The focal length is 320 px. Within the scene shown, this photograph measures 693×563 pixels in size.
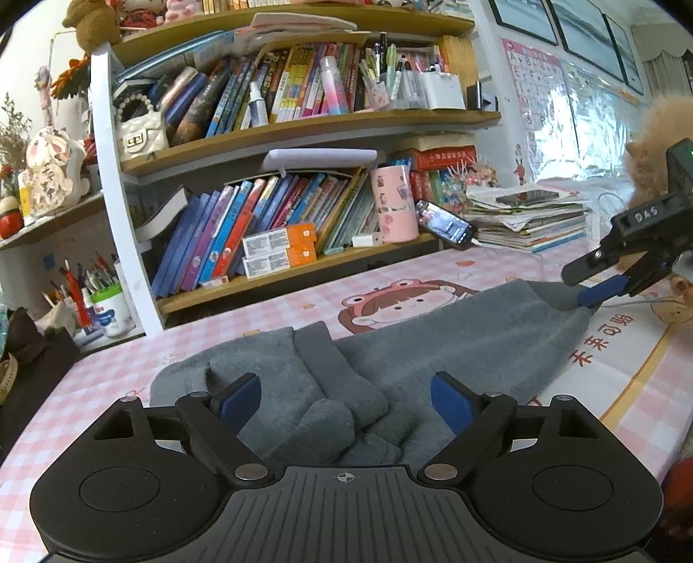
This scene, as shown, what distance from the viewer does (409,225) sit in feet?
2.230

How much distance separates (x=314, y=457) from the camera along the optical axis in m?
0.155

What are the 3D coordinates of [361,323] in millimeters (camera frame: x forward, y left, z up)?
(427, -19, -33)

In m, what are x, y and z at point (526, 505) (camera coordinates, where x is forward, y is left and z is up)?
(0.045, -0.034, -0.039)

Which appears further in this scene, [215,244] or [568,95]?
[568,95]

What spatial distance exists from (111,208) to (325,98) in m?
0.504

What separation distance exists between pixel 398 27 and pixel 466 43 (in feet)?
0.712

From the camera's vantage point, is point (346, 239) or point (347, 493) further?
point (346, 239)

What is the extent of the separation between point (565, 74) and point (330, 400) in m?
2.004

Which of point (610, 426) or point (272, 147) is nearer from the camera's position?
point (610, 426)

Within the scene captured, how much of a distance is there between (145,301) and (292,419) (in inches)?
19.92

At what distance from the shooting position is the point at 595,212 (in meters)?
0.511

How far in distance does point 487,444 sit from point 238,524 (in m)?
0.058

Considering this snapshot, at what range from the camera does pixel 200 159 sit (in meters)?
0.612

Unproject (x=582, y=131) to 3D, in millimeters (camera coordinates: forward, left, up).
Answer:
(1273, -1315, 937)

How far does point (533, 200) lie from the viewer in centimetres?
60.8

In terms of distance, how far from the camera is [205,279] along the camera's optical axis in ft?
2.108

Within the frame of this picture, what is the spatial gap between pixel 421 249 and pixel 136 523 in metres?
0.750

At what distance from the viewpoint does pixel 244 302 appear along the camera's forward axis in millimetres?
651

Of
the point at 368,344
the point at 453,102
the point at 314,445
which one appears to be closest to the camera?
the point at 314,445

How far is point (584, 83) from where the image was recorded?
1.213 meters

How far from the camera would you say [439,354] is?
285 mm

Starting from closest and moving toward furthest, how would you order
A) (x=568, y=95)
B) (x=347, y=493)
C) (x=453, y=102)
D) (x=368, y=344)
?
(x=347, y=493)
(x=368, y=344)
(x=453, y=102)
(x=568, y=95)
